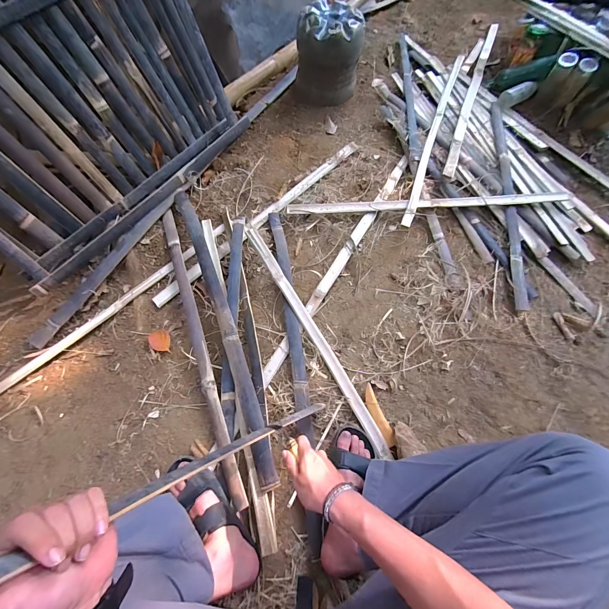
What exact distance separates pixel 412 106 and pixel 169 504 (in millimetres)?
1452

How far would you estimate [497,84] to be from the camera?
1.191m

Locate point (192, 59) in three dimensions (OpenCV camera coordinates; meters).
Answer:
(-0.358, -0.782, 0.955)

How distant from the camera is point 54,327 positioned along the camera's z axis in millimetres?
839

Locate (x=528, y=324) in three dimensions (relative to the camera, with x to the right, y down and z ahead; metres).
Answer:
(0.620, 0.055, 0.830)

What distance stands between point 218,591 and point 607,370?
1.034 metres

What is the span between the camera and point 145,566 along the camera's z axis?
42.3cm

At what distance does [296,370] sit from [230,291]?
0.279 meters

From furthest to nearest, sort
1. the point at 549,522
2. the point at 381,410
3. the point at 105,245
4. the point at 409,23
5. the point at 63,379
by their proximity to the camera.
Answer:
1. the point at 409,23
2. the point at 105,245
3. the point at 63,379
4. the point at 381,410
5. the point at 549,522

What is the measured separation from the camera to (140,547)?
0.439 metres

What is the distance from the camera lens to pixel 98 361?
825mm

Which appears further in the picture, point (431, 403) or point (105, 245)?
point (105, 245)

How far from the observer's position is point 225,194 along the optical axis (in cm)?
102.2

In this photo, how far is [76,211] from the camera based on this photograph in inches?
35.94

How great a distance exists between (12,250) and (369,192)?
1.050 metres

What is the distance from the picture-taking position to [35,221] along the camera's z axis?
82.8cm

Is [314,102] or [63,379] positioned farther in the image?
[314,102]

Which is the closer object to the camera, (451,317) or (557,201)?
(451,317)

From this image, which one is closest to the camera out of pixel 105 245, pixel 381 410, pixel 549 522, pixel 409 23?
pixel 549 522

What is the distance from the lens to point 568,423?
2.402 ft

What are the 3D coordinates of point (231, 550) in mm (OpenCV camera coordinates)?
(-129, 432, 527)

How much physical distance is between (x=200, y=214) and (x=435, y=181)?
812 millimetres

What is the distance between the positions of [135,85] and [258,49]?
71.6 centimetres
